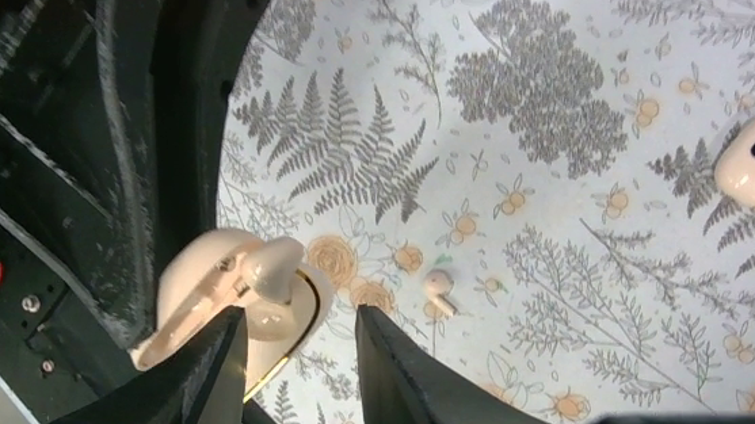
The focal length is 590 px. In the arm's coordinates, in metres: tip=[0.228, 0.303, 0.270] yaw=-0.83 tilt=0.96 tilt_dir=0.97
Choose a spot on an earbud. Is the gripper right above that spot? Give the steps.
Earbud: pixel (271, 263)
Going straight down, the gripper lands at: (323, 310)
Error right in the picture ≈ -0.011 m
Error up in the picture ≈ 0.013 m
Picture right, in the arm's axes = (cos(yaw), sin(yaw)) = (cos(-0.83), sin(-0.83)) = (0.675, -0.738)
Picture up, in the arm's axes = (-sin(yaw), cos(yaw)) = (0.738, 0.675)
Move = error right × picture right + error up × picture up = -0.011 × (0.675, -0.738) + 0.013 × (0.738, 0.675) = (0.002, 0.017) m
New position = tip + move = (0.228, 0.303) + (0.002, 0.017) = (0.230, 0.320) m
Distance to move = √(0.002² + 0.017²) = 0.017 m
Lined up (within 0.02 m)? 0.017 < 0.02, so yes
